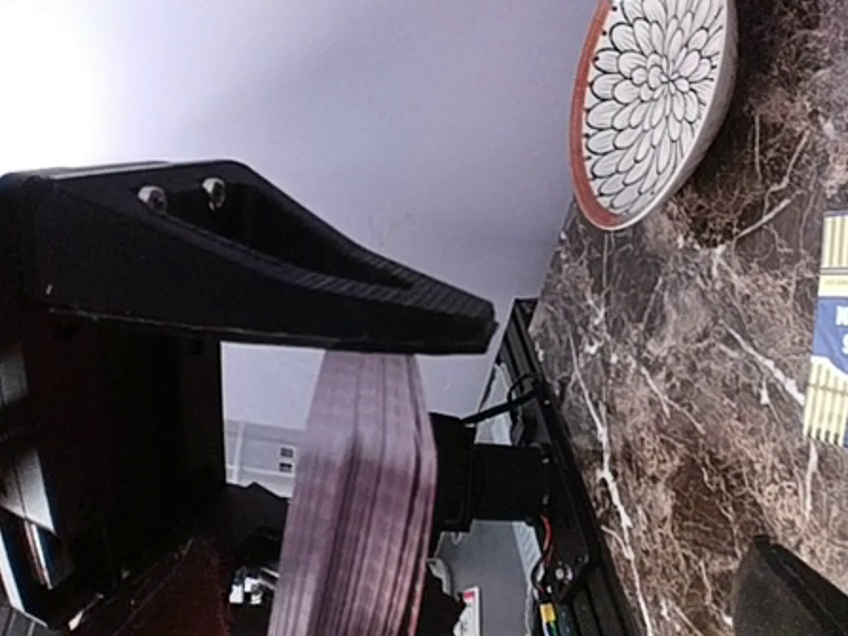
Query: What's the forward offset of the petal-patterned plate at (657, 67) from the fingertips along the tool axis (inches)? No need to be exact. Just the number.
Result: 15
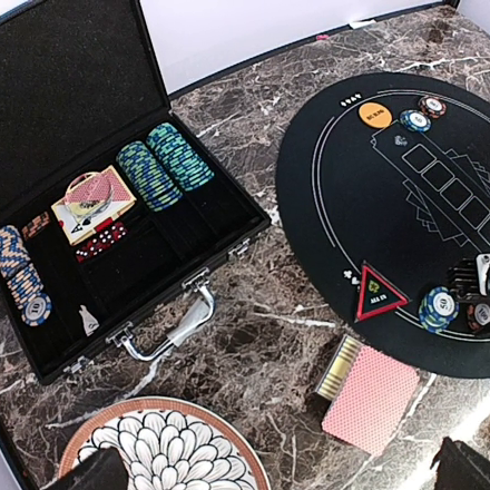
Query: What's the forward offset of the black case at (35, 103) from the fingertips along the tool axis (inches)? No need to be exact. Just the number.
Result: 12
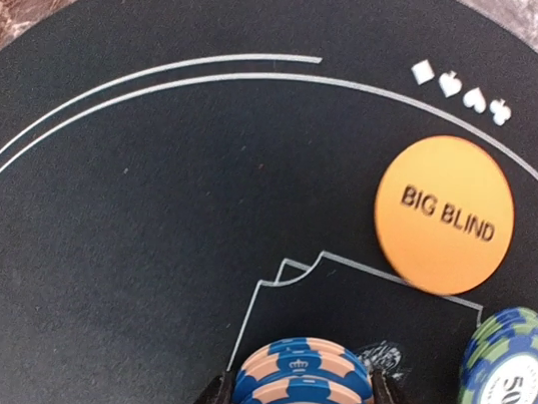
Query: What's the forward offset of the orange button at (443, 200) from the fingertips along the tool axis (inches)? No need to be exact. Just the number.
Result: 1
